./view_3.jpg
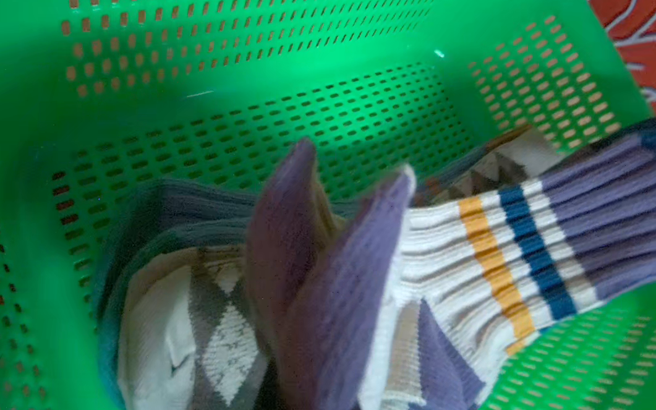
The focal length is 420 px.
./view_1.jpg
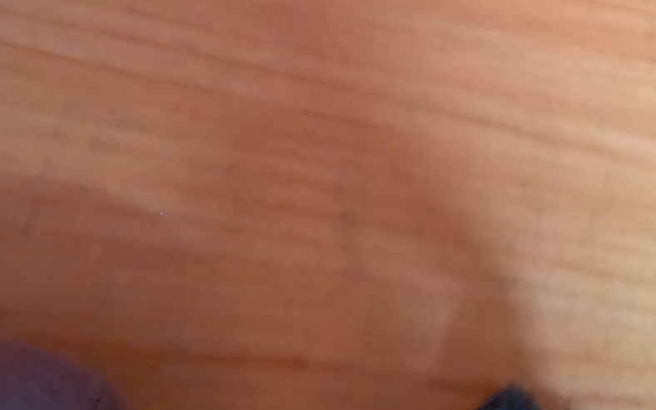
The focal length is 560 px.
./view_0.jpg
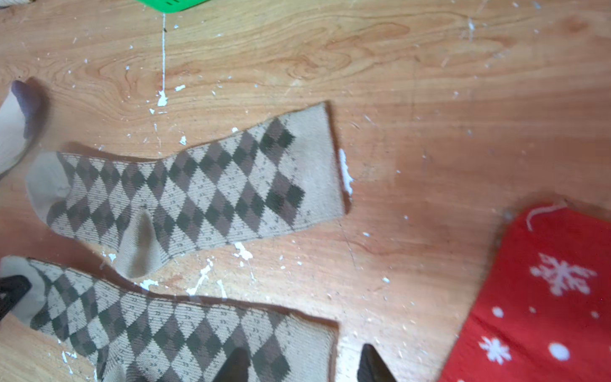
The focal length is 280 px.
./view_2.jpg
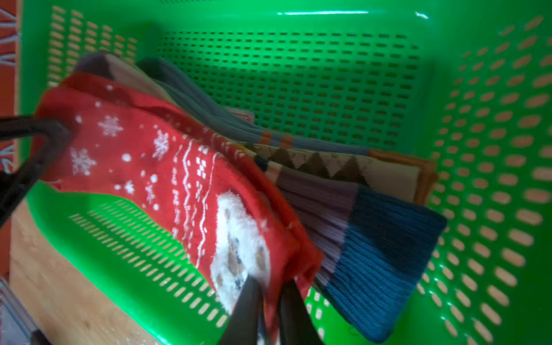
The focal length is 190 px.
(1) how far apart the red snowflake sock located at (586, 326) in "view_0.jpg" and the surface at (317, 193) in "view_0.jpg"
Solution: Roughly 0.142 metres in a straight line.
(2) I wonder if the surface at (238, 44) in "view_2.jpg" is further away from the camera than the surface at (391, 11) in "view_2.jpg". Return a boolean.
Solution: True
